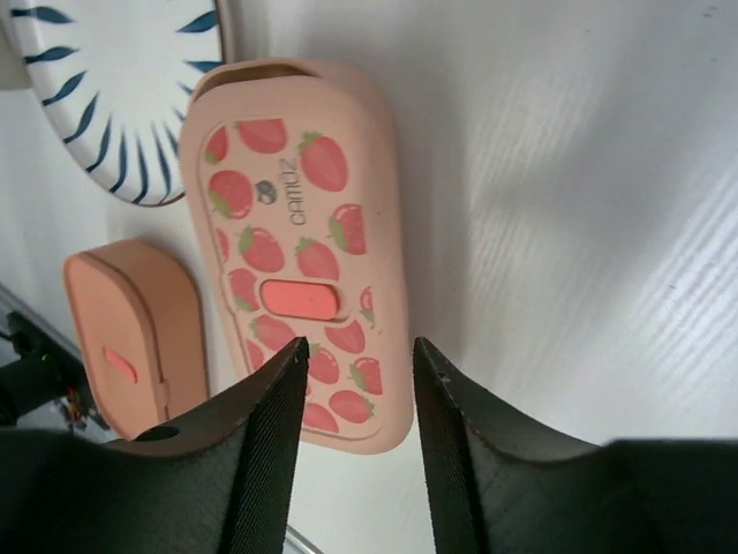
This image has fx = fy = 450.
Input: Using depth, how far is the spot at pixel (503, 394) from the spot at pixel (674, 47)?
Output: approx. 163 millimeters
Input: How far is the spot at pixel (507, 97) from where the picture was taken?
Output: approx. 179 millimeters
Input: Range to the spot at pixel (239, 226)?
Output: approx. 216 millimeters
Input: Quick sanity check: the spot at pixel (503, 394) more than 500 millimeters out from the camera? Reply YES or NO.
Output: NO
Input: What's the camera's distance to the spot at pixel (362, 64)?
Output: approx. 205 millimeters
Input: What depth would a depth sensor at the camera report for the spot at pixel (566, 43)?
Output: approx. 161 millimeters
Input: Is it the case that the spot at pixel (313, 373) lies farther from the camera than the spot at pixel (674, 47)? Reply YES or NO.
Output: YES
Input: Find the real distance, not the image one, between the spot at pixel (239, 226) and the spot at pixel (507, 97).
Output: approx. 132 millimeters
